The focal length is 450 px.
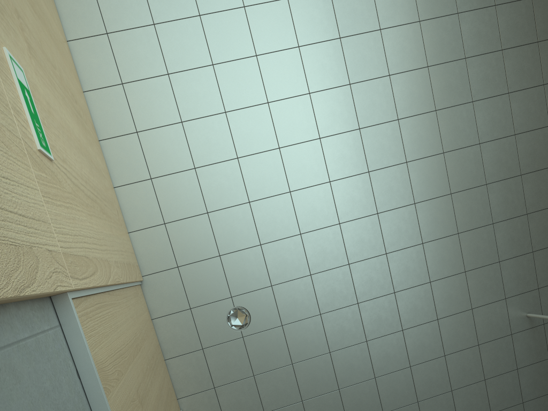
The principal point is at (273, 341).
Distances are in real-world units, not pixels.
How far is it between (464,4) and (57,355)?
3.99m

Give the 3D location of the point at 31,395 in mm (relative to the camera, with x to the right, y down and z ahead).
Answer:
(-546, 122, 1023)

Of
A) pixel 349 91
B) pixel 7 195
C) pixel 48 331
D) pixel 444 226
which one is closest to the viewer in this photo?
pixel 7 195

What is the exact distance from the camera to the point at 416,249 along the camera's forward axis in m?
3.69

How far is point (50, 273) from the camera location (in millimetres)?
1182

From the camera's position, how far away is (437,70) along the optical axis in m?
3.51

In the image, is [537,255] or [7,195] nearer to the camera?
[7,195]

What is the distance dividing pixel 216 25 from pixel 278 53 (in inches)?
18.4

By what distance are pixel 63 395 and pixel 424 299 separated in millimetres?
3162

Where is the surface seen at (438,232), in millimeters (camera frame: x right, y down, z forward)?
(1337, -889, 3706)

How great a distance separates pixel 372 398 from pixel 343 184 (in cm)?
174

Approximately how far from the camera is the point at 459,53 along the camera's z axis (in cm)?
352

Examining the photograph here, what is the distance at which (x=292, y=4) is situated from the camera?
326 centimetres

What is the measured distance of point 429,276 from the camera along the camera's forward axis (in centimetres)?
375

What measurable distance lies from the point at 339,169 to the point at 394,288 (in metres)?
1.03

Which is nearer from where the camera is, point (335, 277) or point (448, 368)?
point (335, 277)

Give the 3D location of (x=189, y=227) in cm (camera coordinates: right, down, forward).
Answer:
(-62, -84, 335)

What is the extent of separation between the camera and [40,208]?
1.27 meters

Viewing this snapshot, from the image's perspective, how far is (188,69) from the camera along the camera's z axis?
320 cm

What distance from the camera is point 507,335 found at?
3.96 meters

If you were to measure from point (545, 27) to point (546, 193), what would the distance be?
1279 millimetres

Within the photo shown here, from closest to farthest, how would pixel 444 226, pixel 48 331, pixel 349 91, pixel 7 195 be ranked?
pixel 7 195 → pixel 48 331 → pixel 349 91 → pixel 444 226

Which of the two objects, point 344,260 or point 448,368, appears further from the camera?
point 448,368
